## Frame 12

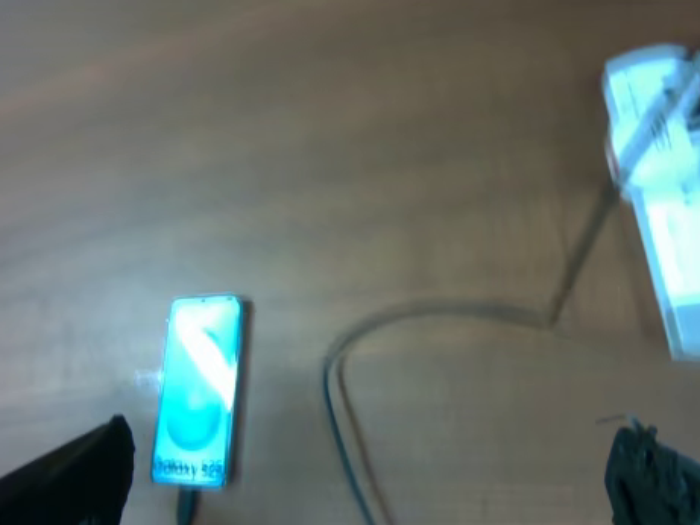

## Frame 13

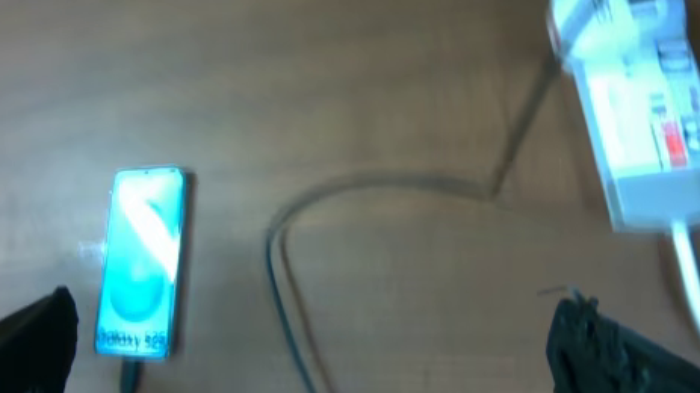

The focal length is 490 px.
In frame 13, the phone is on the left.
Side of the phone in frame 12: left.
